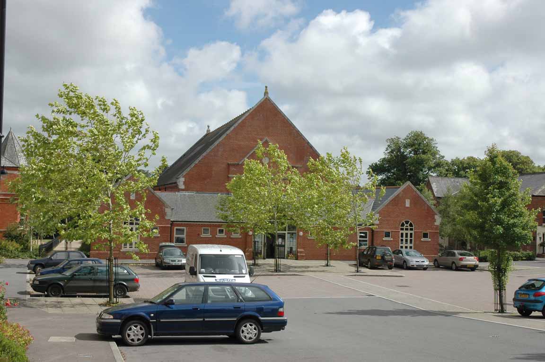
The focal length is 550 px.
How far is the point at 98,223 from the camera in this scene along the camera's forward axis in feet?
64.9

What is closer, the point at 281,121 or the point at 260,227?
the point at 260,227

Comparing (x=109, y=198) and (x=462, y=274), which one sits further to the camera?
(x=462, y=274)

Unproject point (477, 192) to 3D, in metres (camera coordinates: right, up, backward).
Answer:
(8.25, -0.47, -22.25)

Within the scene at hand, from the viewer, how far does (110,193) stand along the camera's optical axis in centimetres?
2064

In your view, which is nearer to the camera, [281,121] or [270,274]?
[270,274]

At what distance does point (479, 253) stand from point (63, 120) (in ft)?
141

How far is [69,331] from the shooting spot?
14555 mm

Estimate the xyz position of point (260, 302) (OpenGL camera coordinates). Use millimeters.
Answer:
(-289, -3028, -13766)

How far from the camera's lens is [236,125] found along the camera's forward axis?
51156 mm

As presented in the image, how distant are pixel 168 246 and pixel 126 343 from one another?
27182mm

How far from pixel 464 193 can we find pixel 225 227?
21.5 m

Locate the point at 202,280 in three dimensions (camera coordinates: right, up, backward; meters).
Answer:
(-2.36, -3.38, -18.64)

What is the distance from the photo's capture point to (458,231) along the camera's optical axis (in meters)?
51.3

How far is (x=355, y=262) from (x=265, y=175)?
13811mm

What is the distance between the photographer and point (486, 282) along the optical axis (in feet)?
112

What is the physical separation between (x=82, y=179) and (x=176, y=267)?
55.6 ft

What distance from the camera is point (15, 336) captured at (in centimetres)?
1062

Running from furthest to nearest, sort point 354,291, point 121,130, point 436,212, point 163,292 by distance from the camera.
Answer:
point 436,212 > point 354,291 > point 121,130 > point 163,292

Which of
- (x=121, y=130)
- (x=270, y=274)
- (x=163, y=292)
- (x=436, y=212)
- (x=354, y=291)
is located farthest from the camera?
(x=436, y=212)

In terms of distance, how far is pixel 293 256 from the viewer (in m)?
46.7

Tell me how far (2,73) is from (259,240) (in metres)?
36.7

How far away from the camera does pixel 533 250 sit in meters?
60.4
